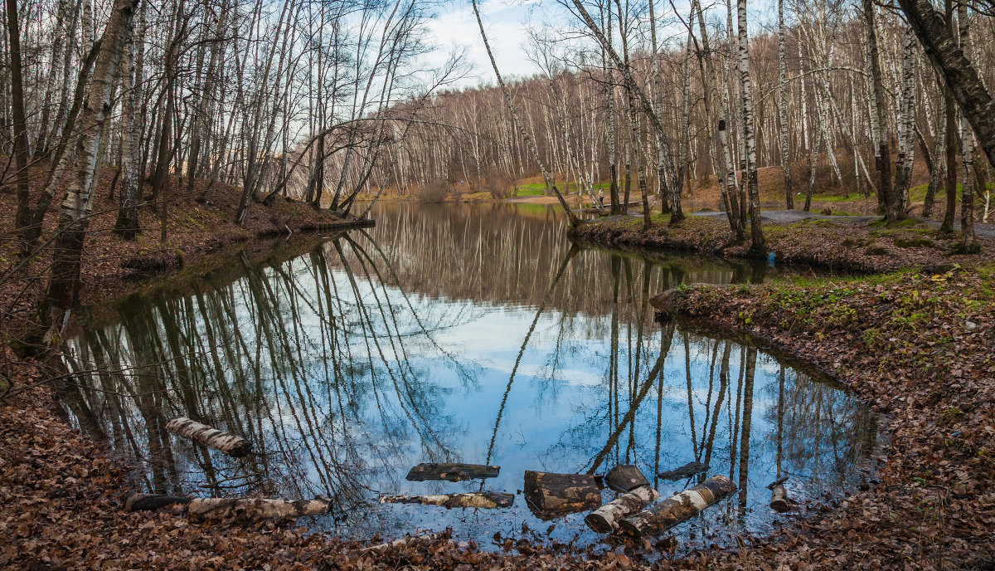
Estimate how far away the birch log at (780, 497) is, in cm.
521.5
